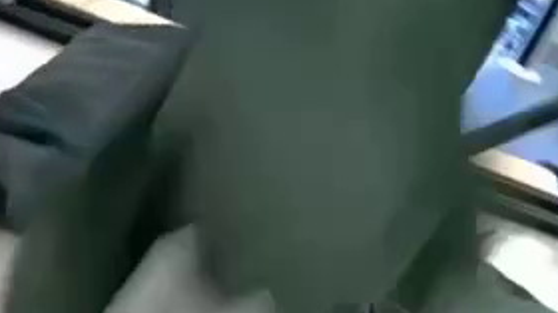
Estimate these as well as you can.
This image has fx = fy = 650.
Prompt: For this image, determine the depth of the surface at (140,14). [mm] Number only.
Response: 849

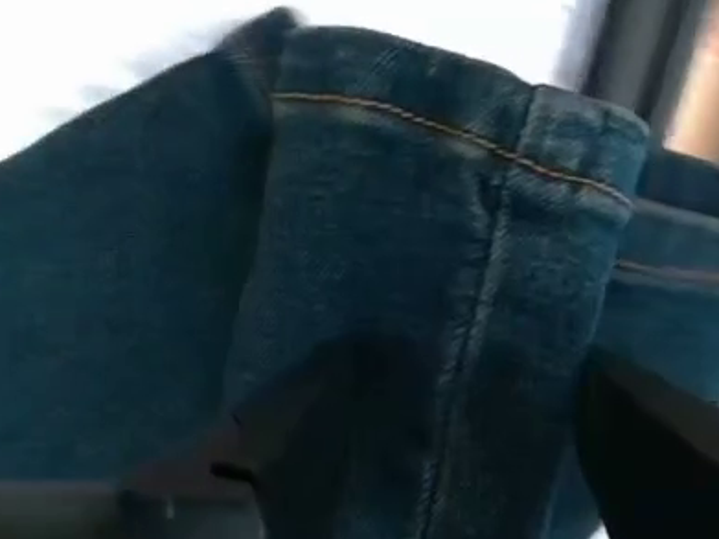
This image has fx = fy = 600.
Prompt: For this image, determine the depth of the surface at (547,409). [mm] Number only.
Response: 103

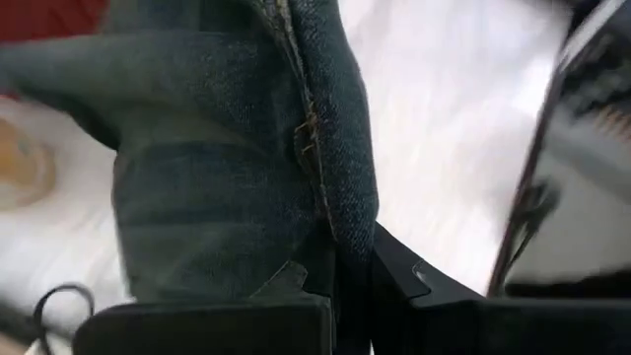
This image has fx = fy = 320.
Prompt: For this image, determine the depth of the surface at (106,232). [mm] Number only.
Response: 348

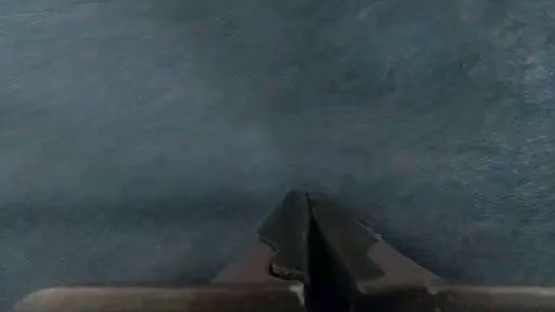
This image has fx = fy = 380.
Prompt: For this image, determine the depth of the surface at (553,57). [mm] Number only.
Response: 95

